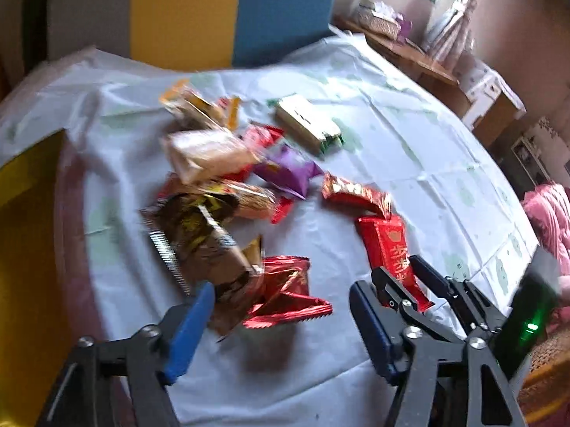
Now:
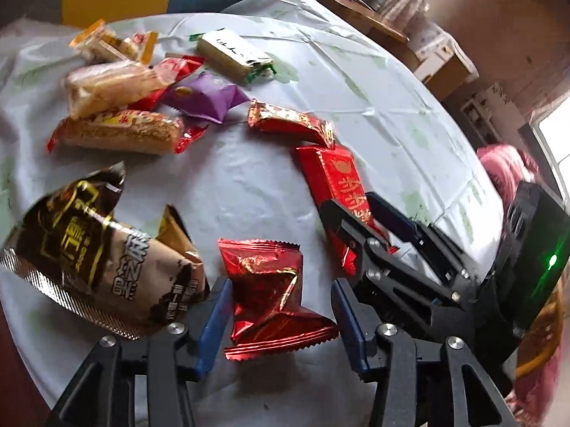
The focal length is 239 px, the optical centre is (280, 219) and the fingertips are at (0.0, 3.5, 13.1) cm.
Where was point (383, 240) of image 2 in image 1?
[416, 300]
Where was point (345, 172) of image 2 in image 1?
[396, 240]
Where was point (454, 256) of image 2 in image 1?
[479, 310]
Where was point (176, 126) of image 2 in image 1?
[271, 201]
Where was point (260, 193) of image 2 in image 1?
[331, 254]
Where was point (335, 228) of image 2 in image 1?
[382, 290]
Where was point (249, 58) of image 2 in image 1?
[322, 130]
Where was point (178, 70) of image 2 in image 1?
[264, 142]
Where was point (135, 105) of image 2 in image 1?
[233, 176]
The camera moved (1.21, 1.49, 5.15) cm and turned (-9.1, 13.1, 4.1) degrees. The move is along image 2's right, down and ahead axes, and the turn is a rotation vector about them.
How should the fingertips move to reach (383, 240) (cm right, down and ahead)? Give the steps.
Match in image 1: (416, 300)
Lens distortion: too large to triangulate
Depth ≈ 13.2 cm
Right of the camera ≈ 6.1 cm
Down from the camera ≈ 1.2 cm
Offset = (right, down, depth) - fingertips = (6.1, 1.2, 13.2) - (0.0, 3.5, 13.1) = (6.1, -2.3, 0.1) cm
Would closing now pinch that exact spot? no
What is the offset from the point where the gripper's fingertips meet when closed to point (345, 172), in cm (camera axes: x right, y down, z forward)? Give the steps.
Match in image 1: (396, 240)
Lens distortion: too large to triangulate
Depth ≈ 18.5 cm
Right of the camera ≈ 5.3 cm
Down from the camera ≈ -3.8 cm
Offset = (right, down, depth) - fingertips = (5.3, -3.8, 18.5) - (0.0, 3.5, 13.1) = (5.3, -7.3, 5.4) cm
Would closing now pinch that exact spot? no
